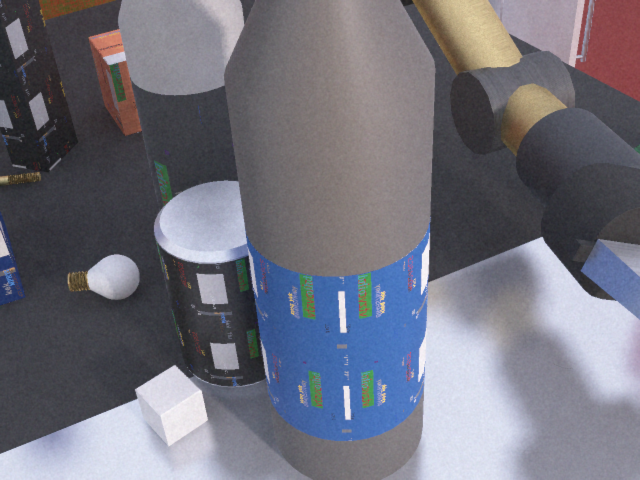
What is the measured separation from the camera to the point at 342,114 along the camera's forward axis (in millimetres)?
319

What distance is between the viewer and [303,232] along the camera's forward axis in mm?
355

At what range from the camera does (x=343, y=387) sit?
1.360 feet

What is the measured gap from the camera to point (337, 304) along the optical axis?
379 millimetres

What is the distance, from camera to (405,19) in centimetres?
33.3

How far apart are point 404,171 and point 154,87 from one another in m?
0.223

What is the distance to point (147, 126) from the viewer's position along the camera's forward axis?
1.771ft

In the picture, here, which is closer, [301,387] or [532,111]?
[301,387]

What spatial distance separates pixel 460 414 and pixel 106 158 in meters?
0.398

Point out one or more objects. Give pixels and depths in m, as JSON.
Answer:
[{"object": "bulb", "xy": [108, 278], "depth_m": 0.575}, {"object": "can", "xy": [211, 284], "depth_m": 0.467}]

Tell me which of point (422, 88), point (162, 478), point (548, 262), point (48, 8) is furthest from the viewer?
point (48, 8)

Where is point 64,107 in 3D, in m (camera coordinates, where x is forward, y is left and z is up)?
(0.731, 0.220, 0.114)

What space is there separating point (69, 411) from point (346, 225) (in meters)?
0.261

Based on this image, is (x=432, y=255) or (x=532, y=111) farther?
(x=432, y=255)

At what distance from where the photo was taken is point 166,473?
48.0 cm

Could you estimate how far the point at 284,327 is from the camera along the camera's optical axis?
0.401 m

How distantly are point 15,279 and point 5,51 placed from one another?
0.614 ft

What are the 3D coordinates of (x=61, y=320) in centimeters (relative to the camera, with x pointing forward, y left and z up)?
(58.3, 17.8, -5.5)
